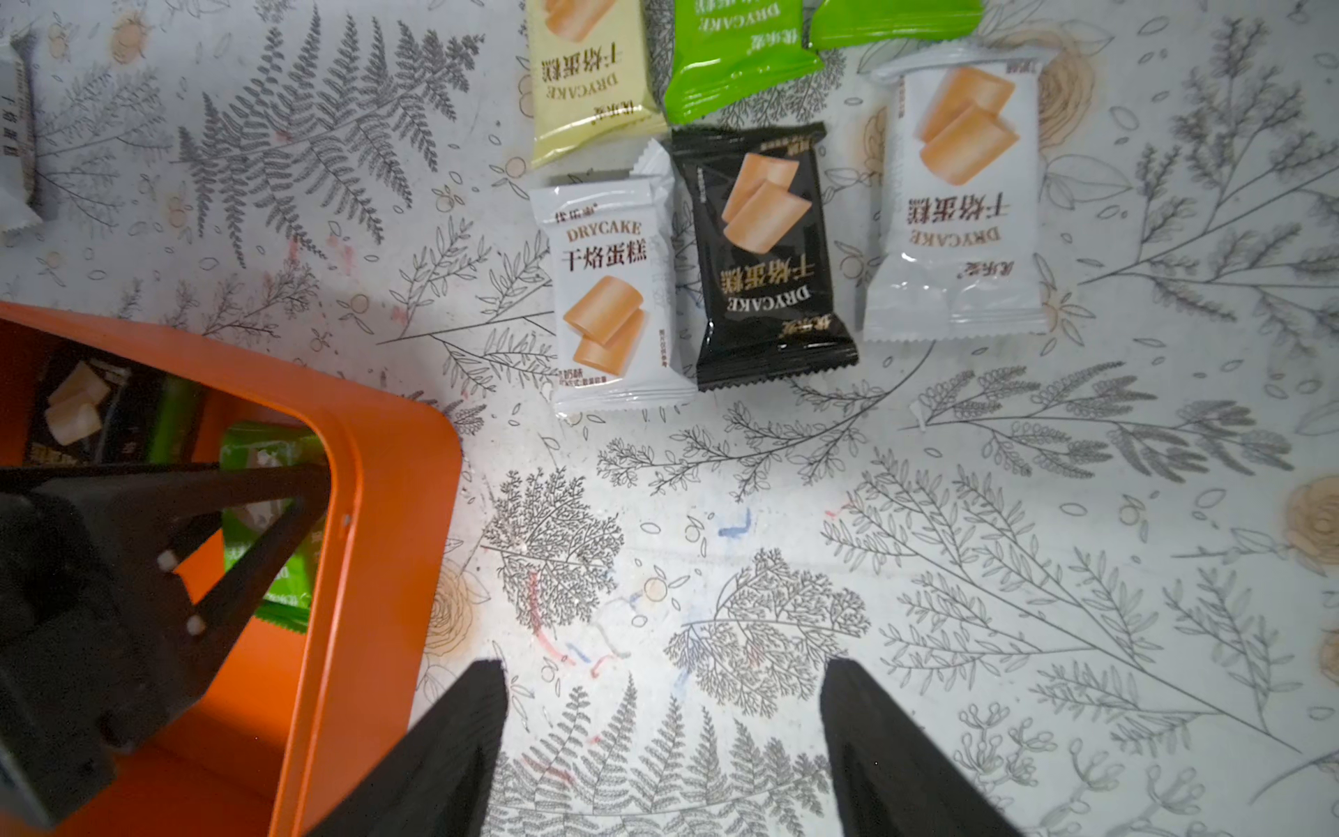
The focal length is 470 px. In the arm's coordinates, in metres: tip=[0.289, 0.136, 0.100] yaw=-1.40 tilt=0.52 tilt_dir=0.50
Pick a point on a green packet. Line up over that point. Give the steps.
Green packet: at (741, 54)
Spot straight below the gripper: (705, 566)
Error right in the image ≈ 0.013 m
Error up in the image ≈ 0.166 m
Image right, in the arm's axes = (cos(yaw), sin(yaw)) = (cos(-1.40), sin(-1.40)) = (0.170, -0.985)
Image up, in the arm's axes = (-sin(yaw), cos(yaw)) = (0.985, 0.170)
Move = error right × image right + error up × image up = 0.013 × (0.170, -0.985) + 0.166 × (0.985, 0.170) = (0.166, 0.015) m
New position = tip + move = (0.289, 0.136) + (0.166, 0.015) = (0.455, 0.151) m
Length of the move = √(0.166² + 0.015²) = 0.167 m
Lined up before moving (within 0.02 m)? 0.167 ≥ 0.02, so no
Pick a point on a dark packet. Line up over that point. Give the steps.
Dark packet: at (778, 333)
Spot straight below the gripper: (705, 566)
Error right in the image ≈ 0.026 m
Error up in the image ≈ 0.079 m
Image right, in the arm's axes = (cos(yaw), sin(yaw)) = (cos(-1.40), sin(-1.40)) = (0.170, -0.985)
Image up, in the arm's axes = (-sin(yaw), cos(yaw)) = (0.985, 0.170)
Move = error right × image right + error up × image up = 0.026 × (0.170, -0.985) + 0.079 × (0.985, 0.170) = (0.082, -0.012) m
New position = tip + move = (0.289, 0.136) + (0.082, -0.012) = (0.371, 0.124) m
Length of the move = √(0.082² + (-0.012)²) = 0.083 m
Lined up before moving (within 0.02 m)? 0.083 ≥ 0.02, so no
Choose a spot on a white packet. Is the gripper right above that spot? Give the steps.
White packet: at (955, 283)
Spot straight below the gripper: (705, 566)
Error right in the image ≈ 0.082 m
Error up in the image ≈ 0.093 m
Image right, in the arm's axes = (cos(yaw), sin(yaw)) = (cos(-1.40), sin(-1.40)) = (0.170, -0.985)
Image up, in the arm's axes = (-sin(yaw), cos(yaw)) = (0.985, 0.170)
Move = error right × image right + error up × image up = 0.082 × (0.170, -0.985) + 0.093 × (0.985, 0.170) = (0.106, -0.065) m
New position = tip + move = (0.289, 0.136) + (0.106, -0.065) = (0.395, 0.071) m
Length of the move = √(0.106² + (-0.065)²) = 0.124 m
Lined up (within 0.02 m)? 0.124 ≥ 0.02, so no
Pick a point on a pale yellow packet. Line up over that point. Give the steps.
Pale yellow packet: at (588, 36)
Spot straight below the gripper: (705, 566)
Error right in the image ≈ -0.042 m
Error up in the image ≈ 0.180 m
Image right, in the arm's axes = (cos(yaw), sin(yaw)) = (cos(-1.40), sin(-1.40)) = (0.170, -0.985)
Image up, in the arm's axes = (-sin(yaw), cos(yaw)) = (0.985, 0.170)
Move = error right × image right + error up × image up = -0.042 × (0.170, -0.985) + 0.180 × (0.985, 0.170) = (0.170, 0.072) m
New position = tip + move = (0.289, 0.136) + (0.170, 0.072) = (0.459, 0.208) m
Length of the move = √(0.170² + 0.072²) = 0.185 m
Lined up before moving (within 0.02 m)? 0.185 ≥ 0.02, so no
